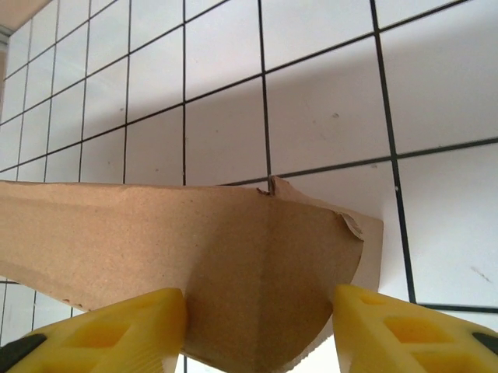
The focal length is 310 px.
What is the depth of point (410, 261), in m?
0.20
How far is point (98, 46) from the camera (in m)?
0.45
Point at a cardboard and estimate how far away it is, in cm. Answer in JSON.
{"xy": [258, 259], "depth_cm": 8.2}
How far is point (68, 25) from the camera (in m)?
0.51
